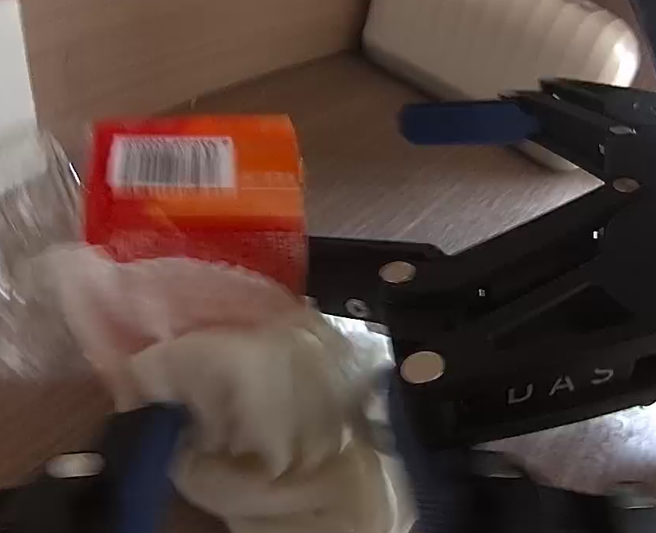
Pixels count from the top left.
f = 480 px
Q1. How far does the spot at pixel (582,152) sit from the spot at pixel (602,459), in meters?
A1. My estimate is 0.110 m.

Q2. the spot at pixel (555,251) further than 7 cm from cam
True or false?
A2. True

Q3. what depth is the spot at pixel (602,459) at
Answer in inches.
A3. Depth: 5.8 in.

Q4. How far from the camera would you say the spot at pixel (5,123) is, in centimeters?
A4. 15.0 cm, roughly.

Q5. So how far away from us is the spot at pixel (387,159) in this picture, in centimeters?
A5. 23.5 cm.

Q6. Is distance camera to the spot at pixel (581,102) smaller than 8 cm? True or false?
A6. False

